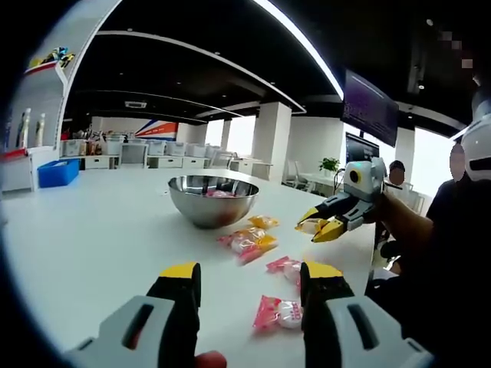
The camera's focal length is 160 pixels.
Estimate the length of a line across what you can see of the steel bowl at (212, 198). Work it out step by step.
Actual span ≈ 15.9 cm
Edges: (173, 204), (256, 196)
Apparent span = sqrt((256 - 173)^2 + (204 - 196)^2) = 83 px
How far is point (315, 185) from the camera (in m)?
2.50
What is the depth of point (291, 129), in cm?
511.9
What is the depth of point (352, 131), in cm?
381.1
